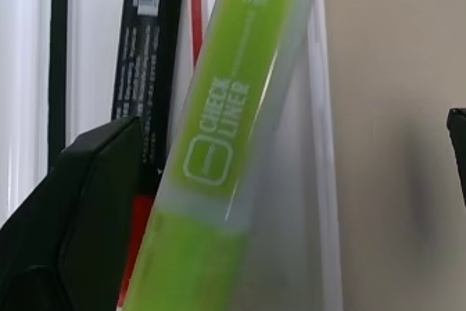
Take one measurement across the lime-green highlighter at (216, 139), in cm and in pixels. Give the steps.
Actual size ≈ 2.5 cm
Opposite edges: (179, 128), (268, 155)
Size in pixels = √((268 - 179)² + (155 - 128)²) = 93 px
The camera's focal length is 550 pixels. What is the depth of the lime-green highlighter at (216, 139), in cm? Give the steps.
Depth = focal length · actual size / size in pixels = 550 · 2.5 / 93 = 14.8 cm
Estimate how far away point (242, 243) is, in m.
0.146
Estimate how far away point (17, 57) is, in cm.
17.8
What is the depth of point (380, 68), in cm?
16.9
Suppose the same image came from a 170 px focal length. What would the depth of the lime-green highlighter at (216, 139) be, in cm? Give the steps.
Depth = focal length · actual size / size in pixels = 170 · 2.5 / 93 = 4.6 cm
